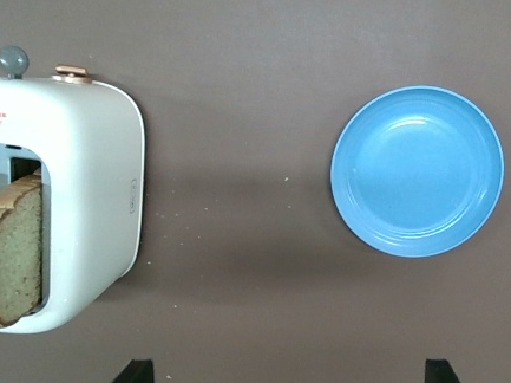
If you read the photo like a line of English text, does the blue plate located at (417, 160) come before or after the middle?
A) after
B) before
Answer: A)
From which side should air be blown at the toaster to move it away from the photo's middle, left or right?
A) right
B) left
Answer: A)
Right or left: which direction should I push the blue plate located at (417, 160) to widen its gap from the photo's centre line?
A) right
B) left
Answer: A)
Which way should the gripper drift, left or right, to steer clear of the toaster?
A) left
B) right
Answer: B)
